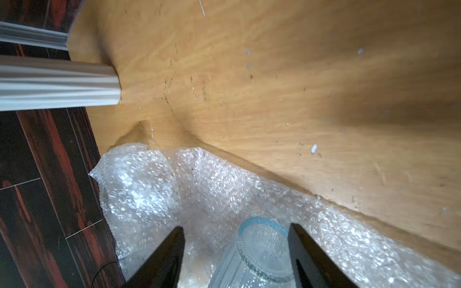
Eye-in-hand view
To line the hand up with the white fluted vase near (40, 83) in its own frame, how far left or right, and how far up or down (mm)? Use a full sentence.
It's 322mm to the left and 51mm up in the gripper's frame.

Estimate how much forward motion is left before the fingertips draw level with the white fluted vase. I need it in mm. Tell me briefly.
Around 217mm forward.

